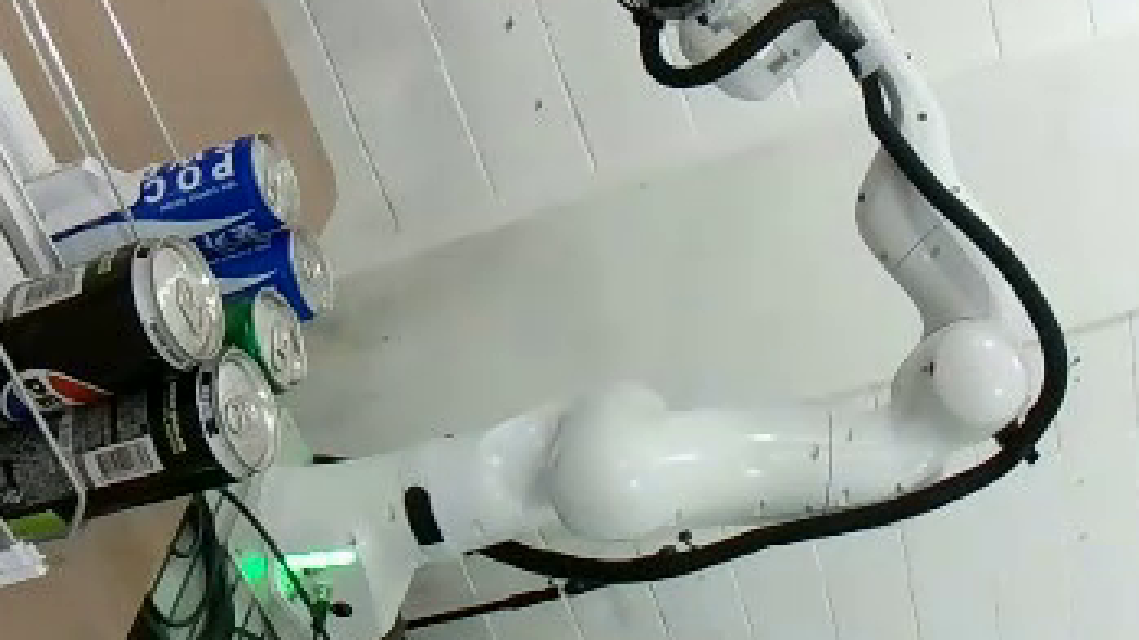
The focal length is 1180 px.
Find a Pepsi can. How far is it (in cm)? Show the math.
Location: (86, 331)
Edges: (45, 277), (88, 404)
Size in the image = sqrt((88 - 45)^2 + (404 - 277)^2) = 134 px
Actual size: about 5.4 cm
Distance = focal length * actual size / size in the image = 1180 * 5.4 / 134 = 47.6 cm
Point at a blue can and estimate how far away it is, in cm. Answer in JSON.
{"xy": [288, 262], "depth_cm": 59.4}
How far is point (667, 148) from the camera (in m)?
2.017
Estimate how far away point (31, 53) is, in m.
0.645
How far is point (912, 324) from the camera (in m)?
2.093
